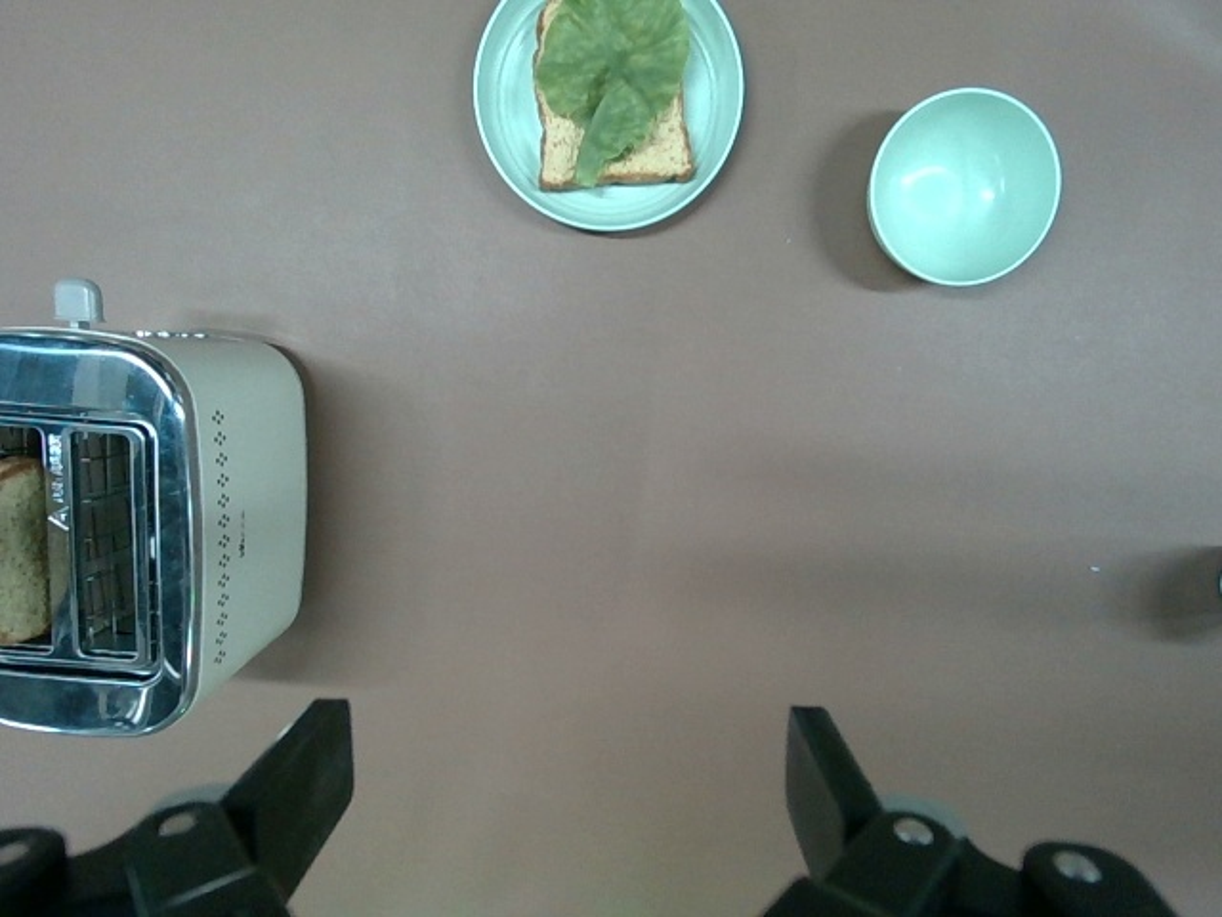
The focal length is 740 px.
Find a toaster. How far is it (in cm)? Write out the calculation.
Pixel: (159, 440)
Edge pixels: (152, 331), (152, 730)
Apparent span = 730 − 331 = 399 px
Actual span ≈ 24.8 cm
Distance from the camera = focal length × actual span ÷ apparent span = 740 × 24.8 ÷ 399 = 46.0 cm
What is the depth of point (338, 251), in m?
0.584
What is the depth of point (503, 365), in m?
0.597
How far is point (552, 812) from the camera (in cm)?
65.8
